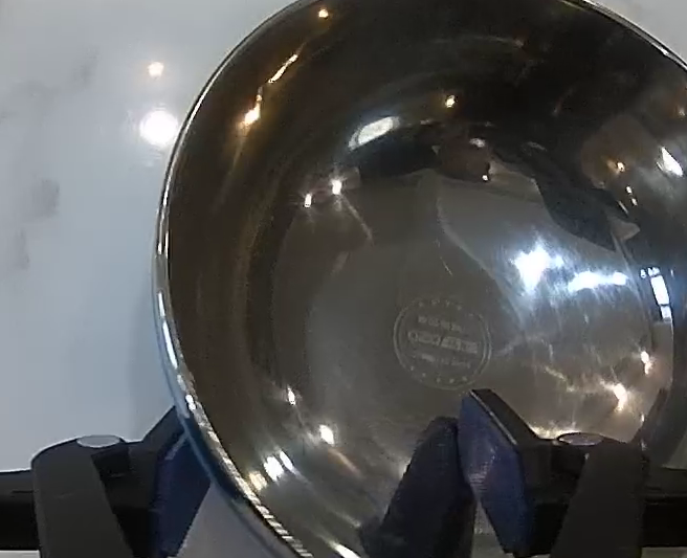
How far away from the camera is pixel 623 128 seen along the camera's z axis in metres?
0.177

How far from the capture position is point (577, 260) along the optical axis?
18.4 cm

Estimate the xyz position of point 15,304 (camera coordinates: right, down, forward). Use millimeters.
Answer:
(-77, 7, 172)

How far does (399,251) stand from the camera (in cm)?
17.6

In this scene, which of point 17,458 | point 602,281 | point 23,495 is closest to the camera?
point 23,495

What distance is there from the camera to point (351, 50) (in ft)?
0.516

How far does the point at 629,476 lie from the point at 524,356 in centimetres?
8.9

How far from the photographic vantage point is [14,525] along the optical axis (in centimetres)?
8.8

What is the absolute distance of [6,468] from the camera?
0.159m

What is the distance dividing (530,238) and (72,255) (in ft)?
0.360

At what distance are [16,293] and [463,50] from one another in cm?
11.8

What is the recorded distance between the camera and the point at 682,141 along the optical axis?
0.172 m

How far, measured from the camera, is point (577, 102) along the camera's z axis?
0.176 m

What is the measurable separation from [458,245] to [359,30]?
0.055 meters

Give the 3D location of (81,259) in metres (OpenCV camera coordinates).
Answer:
(-0.063, -0.004, 0.181)

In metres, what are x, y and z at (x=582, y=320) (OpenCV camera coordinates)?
(0.057, 0.011, 0.182)

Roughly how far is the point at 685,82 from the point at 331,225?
89mm

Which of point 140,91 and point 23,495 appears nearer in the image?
point 23,495

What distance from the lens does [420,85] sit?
0.559ft

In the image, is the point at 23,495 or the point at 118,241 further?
the point at 118,241

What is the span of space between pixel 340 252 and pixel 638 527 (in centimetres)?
10.5

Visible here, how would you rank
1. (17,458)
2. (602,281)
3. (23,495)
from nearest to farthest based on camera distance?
(23,495) < (17,458) < (602,281)
